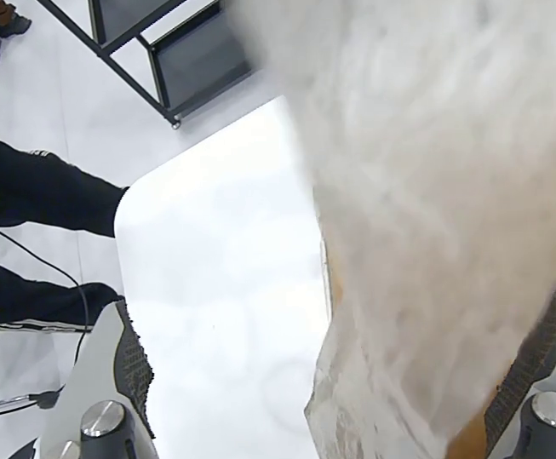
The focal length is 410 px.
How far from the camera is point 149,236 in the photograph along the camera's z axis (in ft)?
1.371

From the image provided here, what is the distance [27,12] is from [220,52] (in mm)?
1374

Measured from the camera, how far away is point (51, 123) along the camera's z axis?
1759 mm

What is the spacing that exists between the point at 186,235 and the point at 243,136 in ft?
0.361

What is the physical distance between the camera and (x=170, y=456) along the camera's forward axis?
13.37 inches

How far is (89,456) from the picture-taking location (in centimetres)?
7.6

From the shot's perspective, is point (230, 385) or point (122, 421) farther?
point (230, 385)

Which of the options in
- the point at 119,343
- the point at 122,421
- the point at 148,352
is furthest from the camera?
the point at 148,352

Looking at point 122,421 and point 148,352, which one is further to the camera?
point 148,352

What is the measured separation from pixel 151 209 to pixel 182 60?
3.652 ft

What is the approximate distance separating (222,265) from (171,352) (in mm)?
89

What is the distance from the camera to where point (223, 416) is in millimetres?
333

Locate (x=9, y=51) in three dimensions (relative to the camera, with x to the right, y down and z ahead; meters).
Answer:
(-1.259, -0.829, 2.143)

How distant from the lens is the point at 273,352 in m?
0.334

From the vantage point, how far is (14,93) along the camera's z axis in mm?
1982

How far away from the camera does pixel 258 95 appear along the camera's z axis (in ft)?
4.330

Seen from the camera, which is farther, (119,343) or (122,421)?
(119,343)

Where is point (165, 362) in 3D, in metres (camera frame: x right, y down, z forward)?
(-0.103, 0.118, 0.371)

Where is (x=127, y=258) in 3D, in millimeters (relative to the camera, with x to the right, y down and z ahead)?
(-147, 29, 419)

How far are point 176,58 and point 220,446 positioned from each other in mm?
1335

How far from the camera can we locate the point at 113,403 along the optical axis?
0.087 meters

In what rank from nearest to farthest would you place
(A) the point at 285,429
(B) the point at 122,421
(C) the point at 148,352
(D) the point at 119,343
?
1. (B) the point at 122,421
2. (D) the point at 119,343
3. (A) the point at 285,429
4. (C) the point at 148,352

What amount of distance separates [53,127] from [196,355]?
167.3 centimetres
